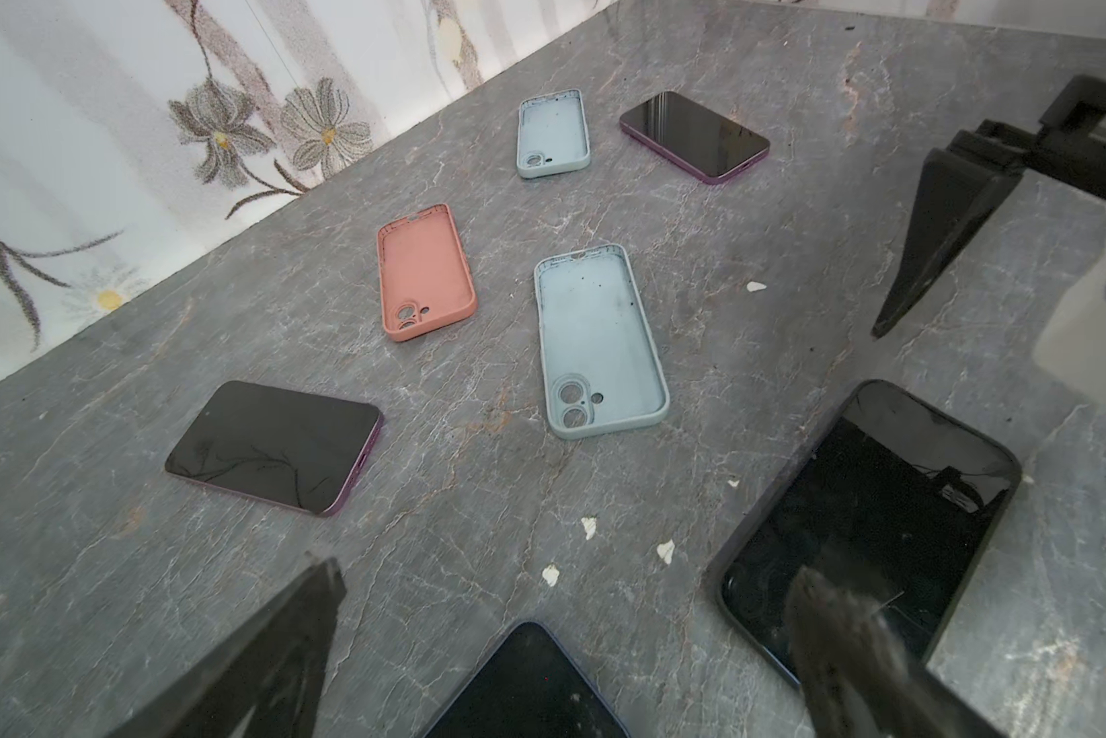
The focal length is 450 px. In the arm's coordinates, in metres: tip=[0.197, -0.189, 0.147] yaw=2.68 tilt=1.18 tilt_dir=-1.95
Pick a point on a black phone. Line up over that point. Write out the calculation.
Black phone: at (893, 500)
Going straight down, the gripper lands at: (619, 672)
Error right in the image ≈ 0.137 m
Error up in the image ≈ 0.058 m
Image right, in the arm's axes = (cos(yaw), sin(yaw)) = (cos(2.68), sin(2.68)) = (-0.895, 0.445)
Image up, in the arm's axes = (-sin(yaw), cos(yaw)) = (-0.445, -0.895)
Move = error right × image right + error up × image up = 0.137 × (-0.895, 0.445) + 0.058 × (-0.445, -0.895) = (-0.148, 0.009) m
Target = tip + move = (0.197, -0.189) + (-0.148, 0.009) = (0.049, -0.180) m
Length of the move = √((-0.148)² + 0.009²) = 0.148 m
Lined up before the move (within 0.02 m)? 0.148 ≥ 0.02, so no
